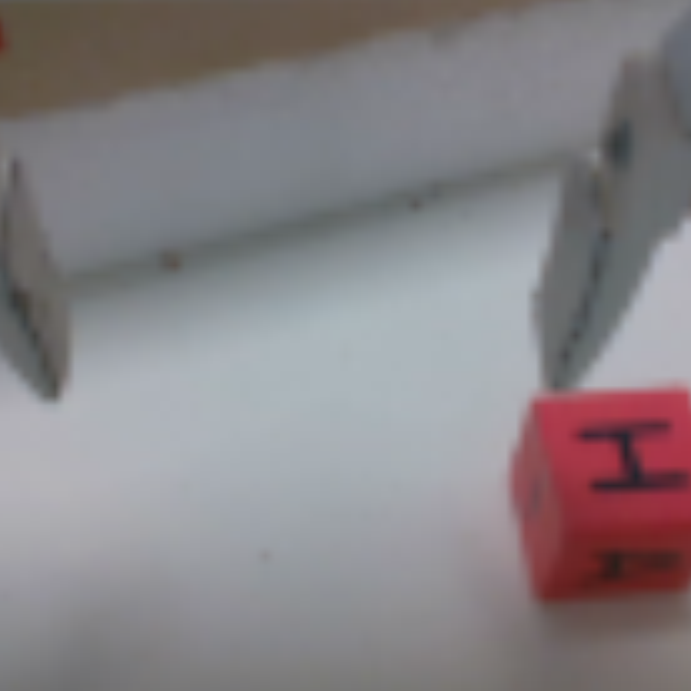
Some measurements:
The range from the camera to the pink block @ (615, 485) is 0.218 metres.
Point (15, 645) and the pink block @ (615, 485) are 0.132 metres apart.
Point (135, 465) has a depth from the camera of 0.255 metres.
